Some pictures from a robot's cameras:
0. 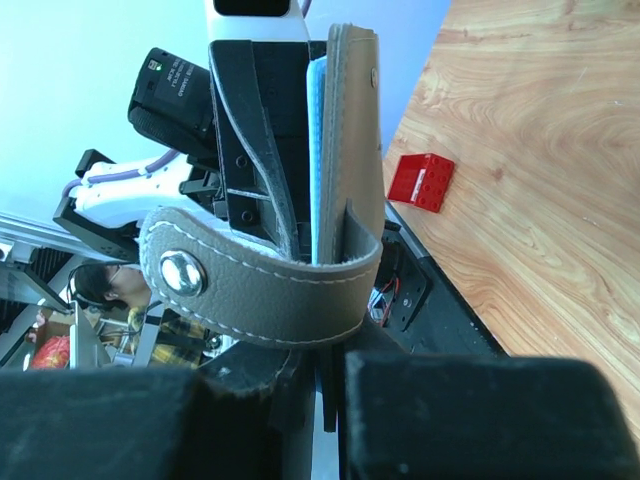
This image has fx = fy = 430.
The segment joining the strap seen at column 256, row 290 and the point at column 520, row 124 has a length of 39.2 cm.
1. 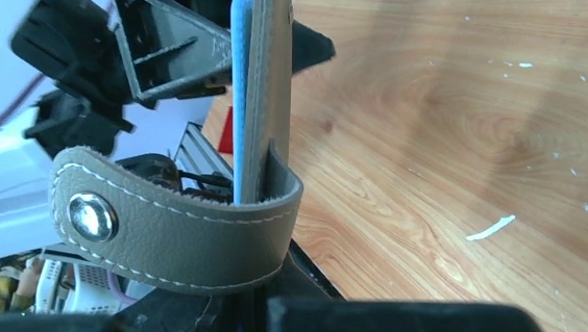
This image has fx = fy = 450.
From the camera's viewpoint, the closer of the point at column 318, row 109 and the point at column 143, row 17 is the point at column 143, row 17.
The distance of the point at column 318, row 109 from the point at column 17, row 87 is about 49.9 cm.
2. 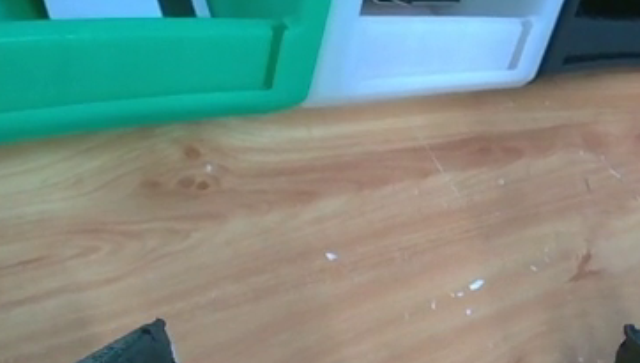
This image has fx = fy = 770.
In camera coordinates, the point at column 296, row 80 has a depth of 23.6 cm.
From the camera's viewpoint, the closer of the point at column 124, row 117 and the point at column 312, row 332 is the point at column 124, row 117.
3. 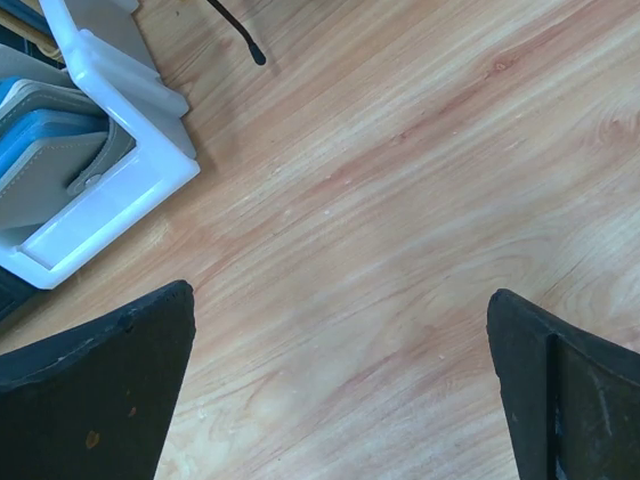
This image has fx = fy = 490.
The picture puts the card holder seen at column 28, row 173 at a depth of 22.1 cm.
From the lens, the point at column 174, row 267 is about 28.8 cm away.
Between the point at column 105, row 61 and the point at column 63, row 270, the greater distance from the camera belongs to the point at column 63, row 270.
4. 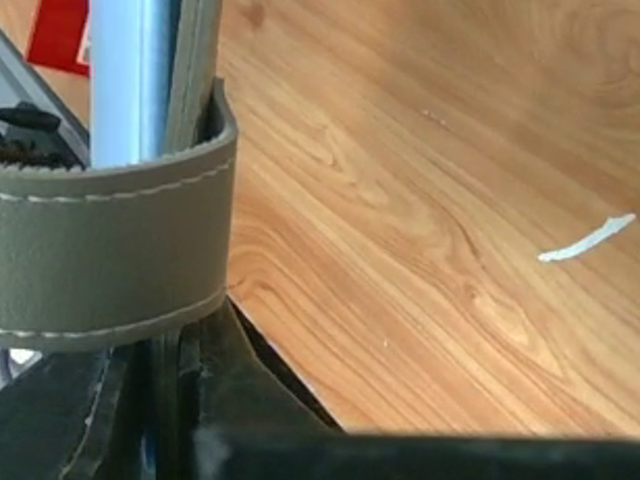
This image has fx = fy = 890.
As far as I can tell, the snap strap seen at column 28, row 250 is 8.8 cm from the camera.
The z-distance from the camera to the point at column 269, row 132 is 40.5 cm.
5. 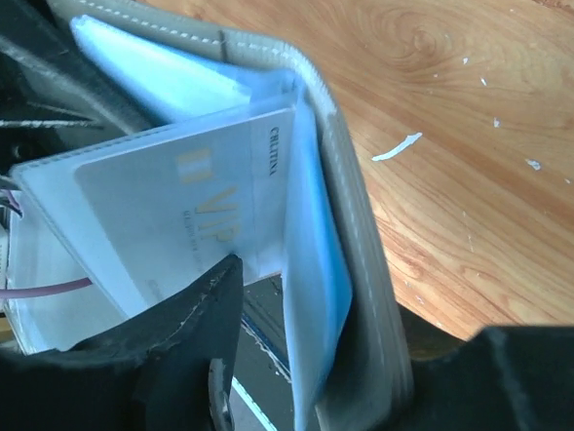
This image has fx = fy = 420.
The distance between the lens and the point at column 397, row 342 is 7.1 cm.
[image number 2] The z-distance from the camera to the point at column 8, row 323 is 20.2 cm.
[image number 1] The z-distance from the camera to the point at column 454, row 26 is 35.0 cm.
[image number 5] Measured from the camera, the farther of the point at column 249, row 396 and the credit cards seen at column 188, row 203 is the point at column 249, row 396.
